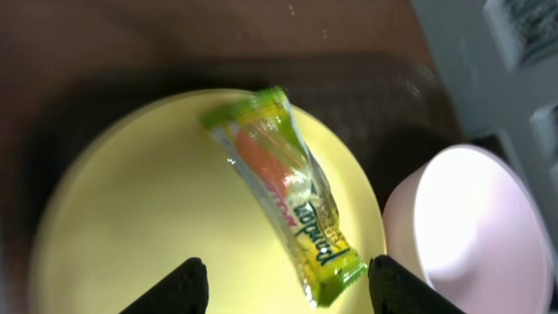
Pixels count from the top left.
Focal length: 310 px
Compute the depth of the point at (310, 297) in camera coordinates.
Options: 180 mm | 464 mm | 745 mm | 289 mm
180 mm
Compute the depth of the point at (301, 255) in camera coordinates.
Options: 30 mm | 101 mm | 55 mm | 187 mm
187 mm
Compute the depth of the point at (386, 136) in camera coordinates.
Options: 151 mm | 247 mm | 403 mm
247 mm
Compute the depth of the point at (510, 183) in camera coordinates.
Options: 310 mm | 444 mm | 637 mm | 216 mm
216 mm
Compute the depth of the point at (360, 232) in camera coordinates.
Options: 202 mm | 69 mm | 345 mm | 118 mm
202 mm
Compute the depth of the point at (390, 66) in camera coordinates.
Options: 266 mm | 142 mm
266 mm
